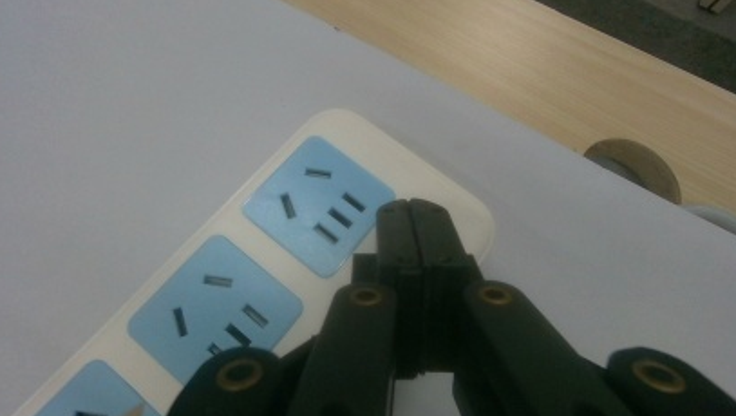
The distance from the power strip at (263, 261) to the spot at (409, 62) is fourteen centimetres.
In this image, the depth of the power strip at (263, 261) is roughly eleven centimetres.
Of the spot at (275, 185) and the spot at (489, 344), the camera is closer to the spot at (489, 344).
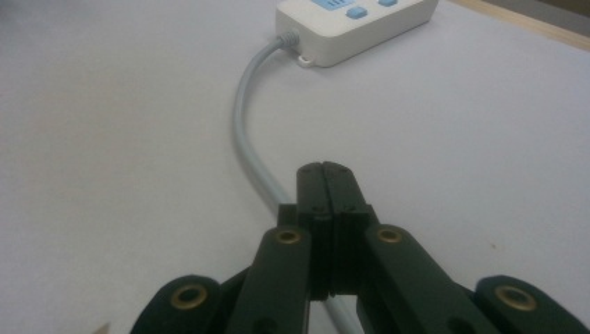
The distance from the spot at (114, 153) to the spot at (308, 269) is seventeen centimetres.
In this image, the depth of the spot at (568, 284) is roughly sixteen centimetres.
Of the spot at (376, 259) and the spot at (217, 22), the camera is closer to the spot at (376, 259).
